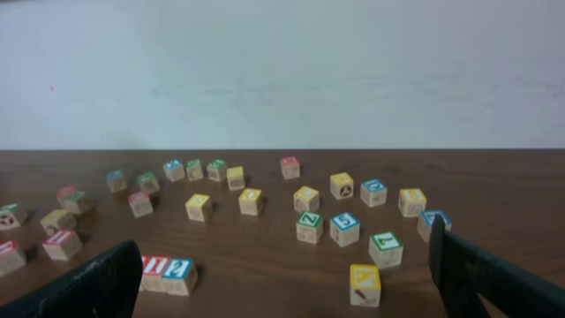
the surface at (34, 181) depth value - 634 millimetres
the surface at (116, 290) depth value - 80 millimetres
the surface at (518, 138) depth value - 573 millimetres
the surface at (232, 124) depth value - 661 millimetres
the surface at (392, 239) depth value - 358 millimetres
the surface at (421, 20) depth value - 503 millimetres
